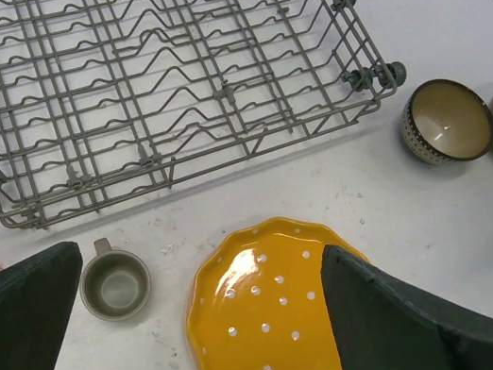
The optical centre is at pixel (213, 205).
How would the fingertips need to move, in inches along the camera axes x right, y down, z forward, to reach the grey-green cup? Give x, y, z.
(-3.9, 2.5, 11.0)
